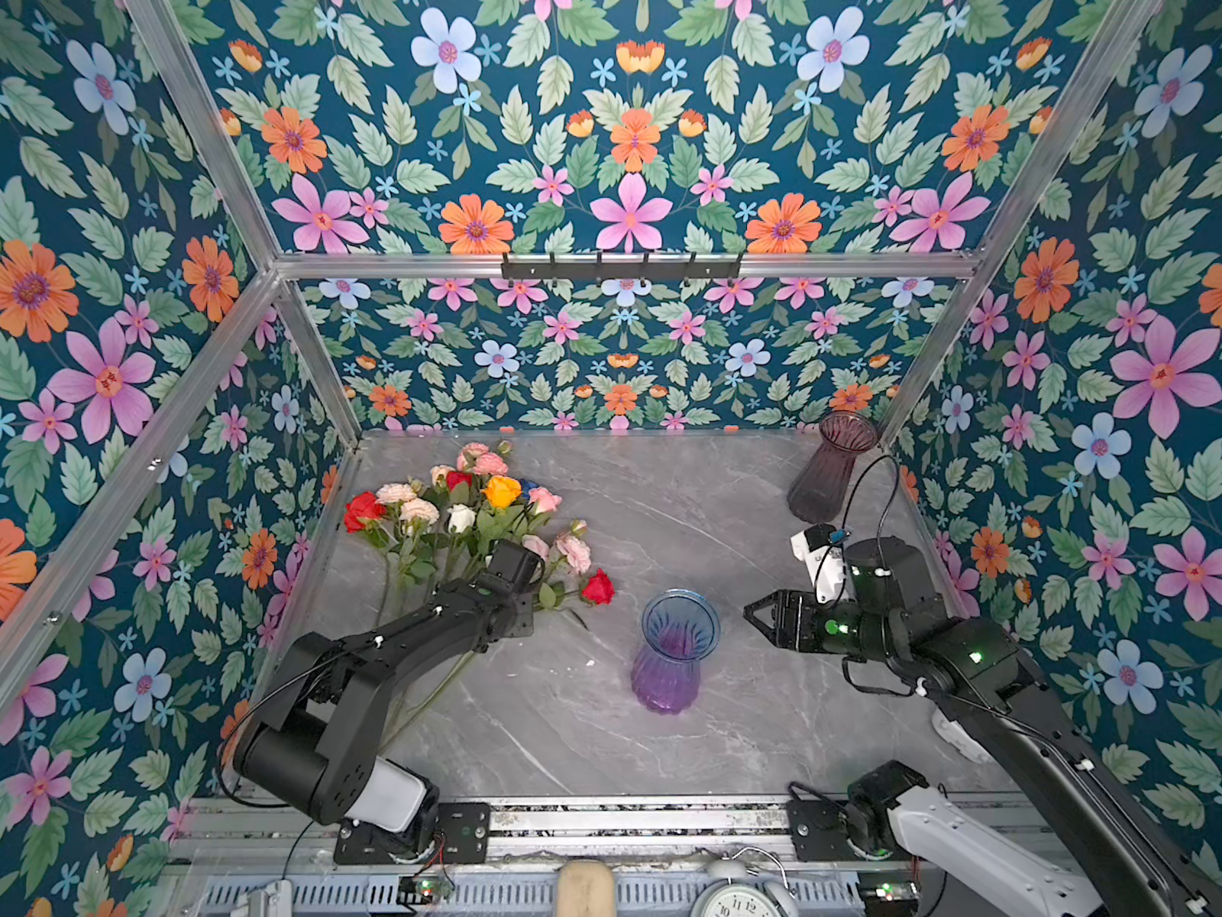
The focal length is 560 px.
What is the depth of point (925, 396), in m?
1.138
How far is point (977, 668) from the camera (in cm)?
46.7
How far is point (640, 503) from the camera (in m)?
1.102
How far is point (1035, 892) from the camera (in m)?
0.494
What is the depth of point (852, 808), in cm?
67.2
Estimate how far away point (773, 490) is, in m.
1.123
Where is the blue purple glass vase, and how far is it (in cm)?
(682, 627), 77.0 cm
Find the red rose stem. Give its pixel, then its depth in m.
(598, 590), 0.945 m
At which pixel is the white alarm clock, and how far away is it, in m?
(754, 873), 0.702 m
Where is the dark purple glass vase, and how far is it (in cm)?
(818, 494), 106.2 cm
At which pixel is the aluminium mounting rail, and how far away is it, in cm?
(723, 832), 76.0 cm
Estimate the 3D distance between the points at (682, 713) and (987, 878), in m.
0.401
